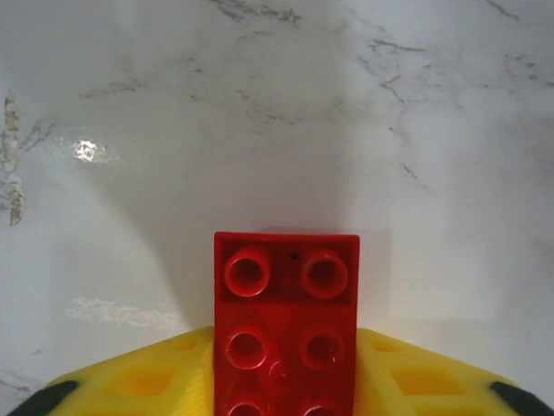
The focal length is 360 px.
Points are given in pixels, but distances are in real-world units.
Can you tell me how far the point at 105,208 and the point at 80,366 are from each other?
4.6 centimetres

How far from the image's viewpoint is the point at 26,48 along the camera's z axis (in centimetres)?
9.5

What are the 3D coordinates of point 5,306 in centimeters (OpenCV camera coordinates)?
(-7.7, 2.8, 10.2)

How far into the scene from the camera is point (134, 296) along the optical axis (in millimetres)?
100

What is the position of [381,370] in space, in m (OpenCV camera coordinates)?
(0.020, 0.031, 0.068)

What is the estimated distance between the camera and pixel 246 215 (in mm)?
96

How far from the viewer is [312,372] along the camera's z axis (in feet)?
0.264

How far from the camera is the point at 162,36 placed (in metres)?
0.093

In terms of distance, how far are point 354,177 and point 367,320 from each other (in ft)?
0.127

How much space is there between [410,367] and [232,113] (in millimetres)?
71

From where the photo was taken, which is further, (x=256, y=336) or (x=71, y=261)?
(x=71, y=261)

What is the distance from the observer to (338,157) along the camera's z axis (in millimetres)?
93

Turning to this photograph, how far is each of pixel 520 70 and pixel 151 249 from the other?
0.348 feet

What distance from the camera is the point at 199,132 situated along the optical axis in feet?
0.310

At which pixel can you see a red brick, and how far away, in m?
(285, 305), 0.080 m

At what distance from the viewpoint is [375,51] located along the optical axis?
0.295 ft

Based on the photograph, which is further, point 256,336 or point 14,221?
point 14,221
